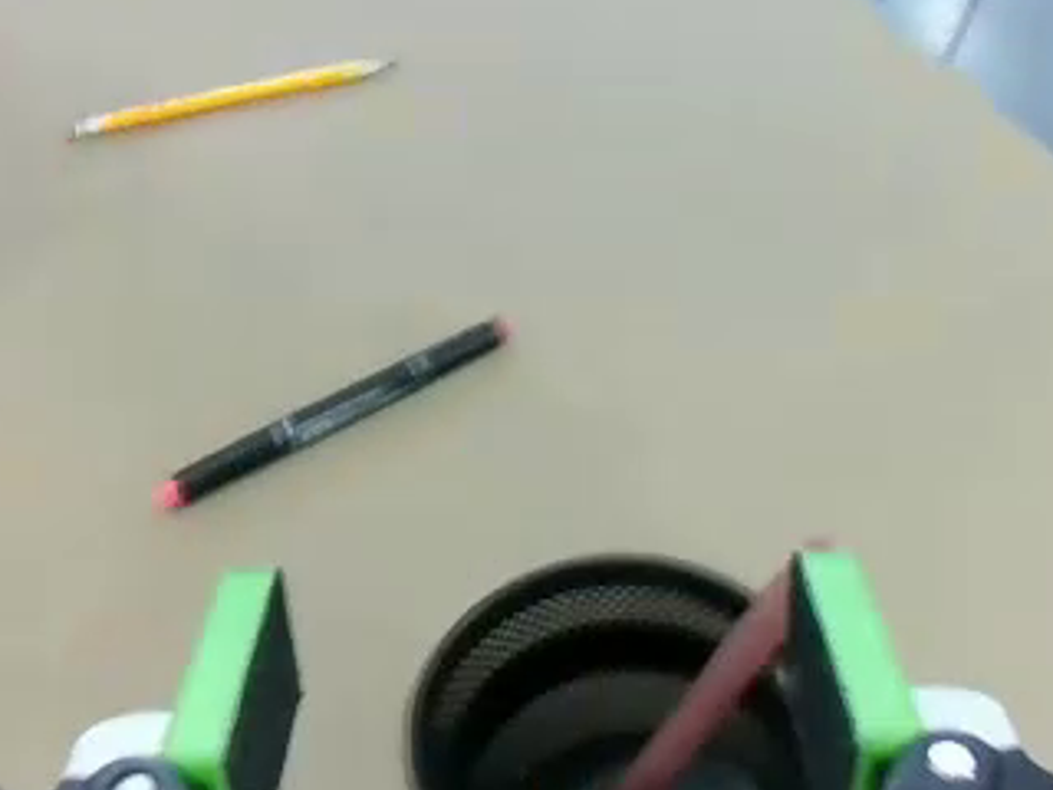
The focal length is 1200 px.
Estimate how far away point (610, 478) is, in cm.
38.1
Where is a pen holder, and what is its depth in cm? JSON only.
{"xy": [544, 689], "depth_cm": 27.9}
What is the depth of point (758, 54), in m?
0.53
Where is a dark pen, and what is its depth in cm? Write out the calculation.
Location: (370, 393)
Edge pixels: (160, 499), (504, 326)
Size in the image = sqrt((504 - 160)^2 + (499 - 326)^2) = 385 px
Actual size: about 13.4 cm
Distance from the camera = focal length * actual size / size in the image = 1200 * 13.4 / 385 = 41.8 cm
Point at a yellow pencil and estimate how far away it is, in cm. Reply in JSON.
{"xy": [327, 77], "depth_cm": 54.9}
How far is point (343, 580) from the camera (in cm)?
36.4
